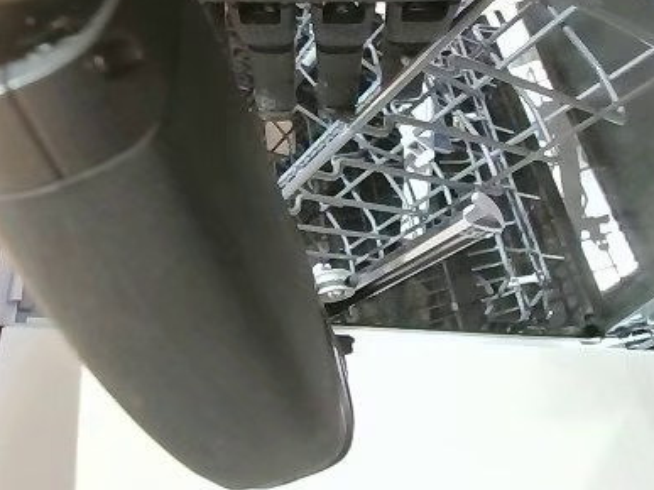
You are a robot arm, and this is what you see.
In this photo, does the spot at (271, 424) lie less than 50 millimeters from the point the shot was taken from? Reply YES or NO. NO.
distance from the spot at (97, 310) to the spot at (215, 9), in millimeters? 68
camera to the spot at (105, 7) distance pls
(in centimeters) 4.5
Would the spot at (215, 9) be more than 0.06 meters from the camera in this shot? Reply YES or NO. YES.
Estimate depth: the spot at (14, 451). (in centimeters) 21.0
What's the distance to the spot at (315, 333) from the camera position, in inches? 3.0
